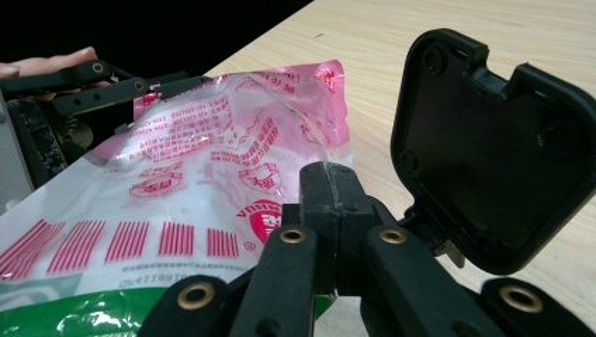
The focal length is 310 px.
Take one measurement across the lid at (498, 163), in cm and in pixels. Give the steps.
Actual size: about 7.5 cm
Endpoints: (396, 116), (584, 203)
Size in the image = sqrt((584 - 396)^2 + (203 - 116)^2) = 207 px
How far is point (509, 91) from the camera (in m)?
0.08
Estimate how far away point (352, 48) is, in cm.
41.2
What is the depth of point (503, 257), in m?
0.10
